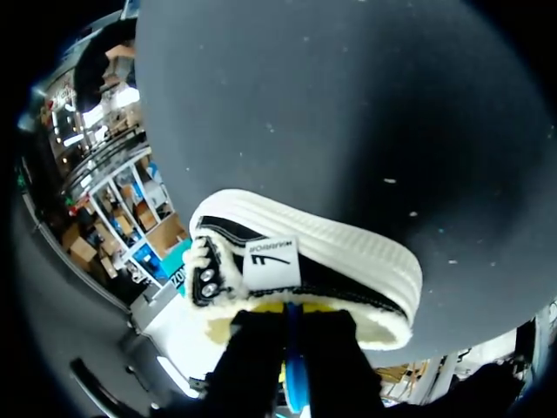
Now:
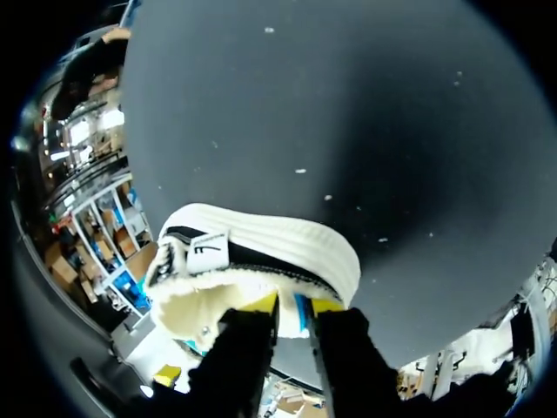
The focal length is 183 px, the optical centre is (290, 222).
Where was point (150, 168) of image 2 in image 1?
[176, 149]
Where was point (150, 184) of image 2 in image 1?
[175, 165]
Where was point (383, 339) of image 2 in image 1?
[416, 338]
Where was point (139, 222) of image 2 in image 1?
[159, 194]
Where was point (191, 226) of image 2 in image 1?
[238, 221]
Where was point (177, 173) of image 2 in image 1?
[212, 158]
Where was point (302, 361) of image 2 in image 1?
hidden
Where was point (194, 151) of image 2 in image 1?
[237, 136]
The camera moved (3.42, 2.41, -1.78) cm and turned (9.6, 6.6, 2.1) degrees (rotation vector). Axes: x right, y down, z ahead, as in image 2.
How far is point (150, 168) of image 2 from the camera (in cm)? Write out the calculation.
In image 1: (176, 149)
Lens distortion: too large to triangulate
Depth by eye: about 22.6 cm
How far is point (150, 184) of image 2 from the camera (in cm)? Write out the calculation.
In image 1: (175, 165)
Lens distortion: too large to triangulate
Depth by eye: about 25.9 cm
